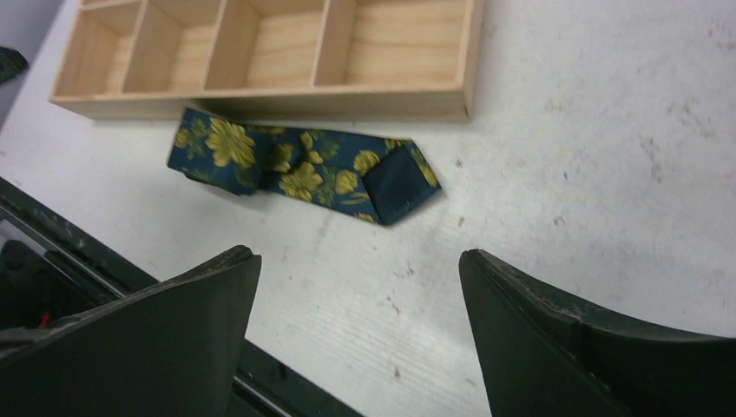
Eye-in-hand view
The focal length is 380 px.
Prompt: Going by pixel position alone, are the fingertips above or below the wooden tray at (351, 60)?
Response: Below.

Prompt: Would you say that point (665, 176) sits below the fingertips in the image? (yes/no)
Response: No.

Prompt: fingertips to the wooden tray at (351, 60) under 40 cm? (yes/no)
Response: Yes.

